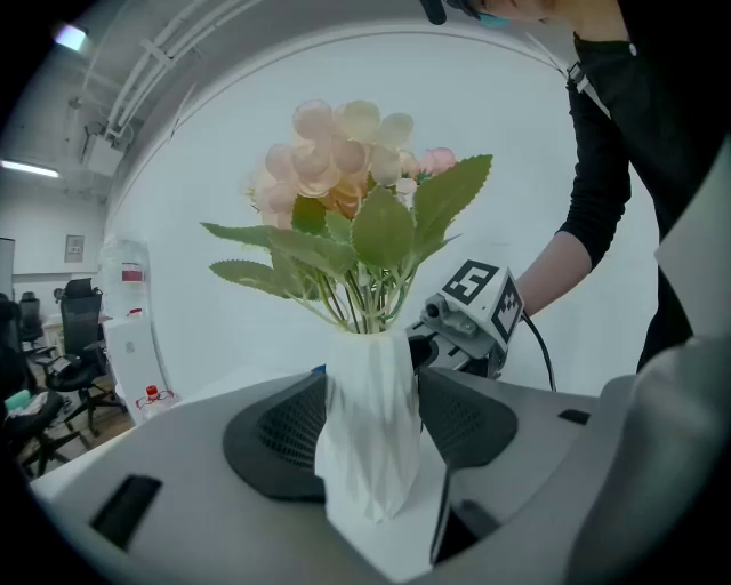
Operator: Distance of the faceted white vase located at (369, 430) from camera < 20 cm?
[1] Yes [2] No
Robot: 1
Operator: The point at (430, 335) and the point at (508, 167): which is further from the camera?
[1] the point at (508, 167) [2] the point at (430, 335)
Robot: 1
Operator: Find the depth of the point at (287, 317).
[1] 29.4 cm [2] 42.7 cm [3] 62.1 cm [4] 20.2 cm
Robot: 2
Operator: Looking at this photo, what's the depth of the point at (481, 304)?
[1] 21.7 cm [2] 32.8 cm [3] 9.5 cm [4] 14.3 cm
Robot: 4
Operator: Which is the far one, the point at (223, 222) or the point at (475, 319)?
[1] the point at (223, 222) [2] the point at (475, 319)
Robot: 1
Operator: Taking depth into account, what's the distance between the point at (475, 319) and the faceted white vase located at (369, 430)?
[1] 12.9 cm [2] 8.3 cm
Robot: 1
Operator: Compute the depth of the point at (234, 335) in camera coordinates.
[1] 45.7 cm [2] 9.9 cm [3] 4.6 cm [4] 21.3 cm
Robot: 1
Operator: How far is it from the point at (234, 335) over to the point at (287, 317)?
[1] 22.1 cm [2] 10.9 cm [3] 15.5 cm
Robot: 1
